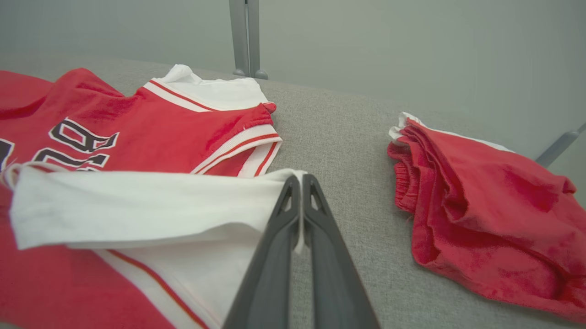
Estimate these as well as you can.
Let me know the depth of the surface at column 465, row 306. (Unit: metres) The camera is 0.146 m from the surface at column 465, row 306.
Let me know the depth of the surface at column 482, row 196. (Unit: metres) The camera is 0.137 m from the surface at column 482, row 196.
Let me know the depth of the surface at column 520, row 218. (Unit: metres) The camera is 0.136 m from the surface at column 520, row 218.
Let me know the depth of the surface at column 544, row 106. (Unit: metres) The camera is 0.596 m from the surface at column 544, row 106.
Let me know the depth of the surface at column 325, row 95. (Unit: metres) The camera is 0.344 m from the surface at column 325, row 95.
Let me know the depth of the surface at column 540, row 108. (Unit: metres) The camera is 0.599 m from the surface at column 540, row 108.
